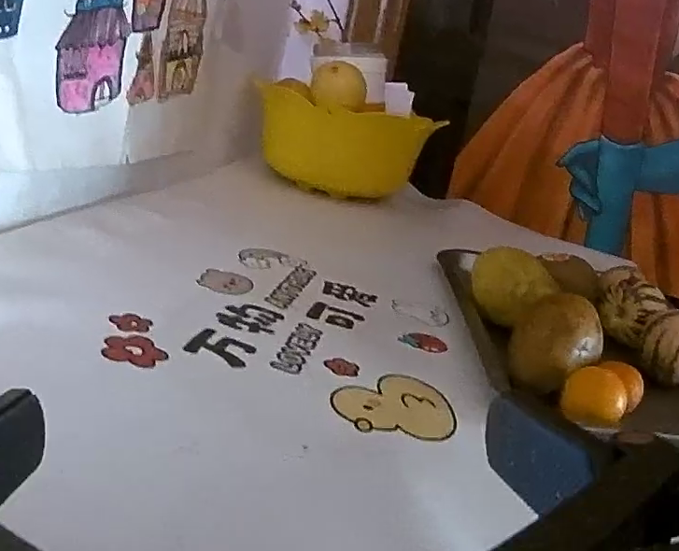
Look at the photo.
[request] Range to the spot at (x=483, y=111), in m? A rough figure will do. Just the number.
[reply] 1.03
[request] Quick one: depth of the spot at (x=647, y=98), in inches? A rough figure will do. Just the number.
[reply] 38
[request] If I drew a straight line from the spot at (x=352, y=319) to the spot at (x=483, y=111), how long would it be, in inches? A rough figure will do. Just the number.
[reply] 28
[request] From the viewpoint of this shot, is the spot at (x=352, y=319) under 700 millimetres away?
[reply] Yep
